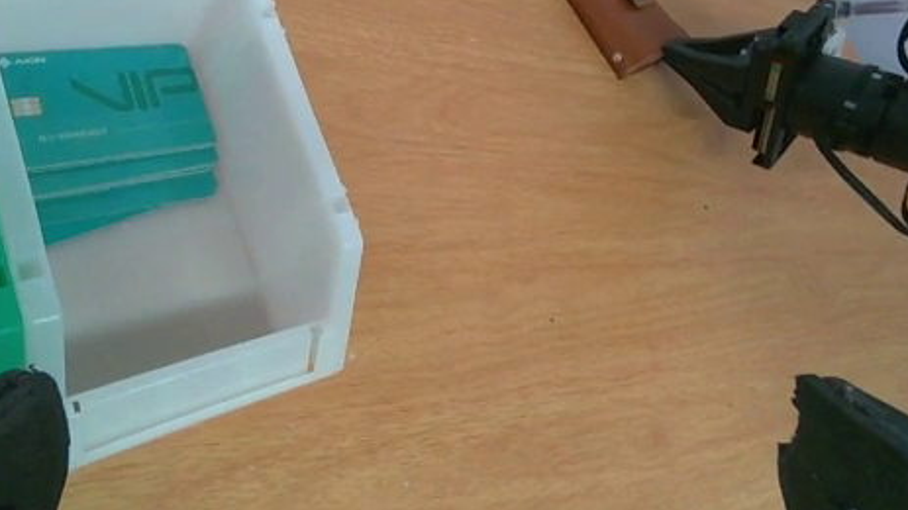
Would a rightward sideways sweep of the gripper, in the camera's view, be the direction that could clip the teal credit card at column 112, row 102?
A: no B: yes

A: no

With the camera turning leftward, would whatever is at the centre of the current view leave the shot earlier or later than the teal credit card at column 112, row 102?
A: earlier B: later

A: earlier

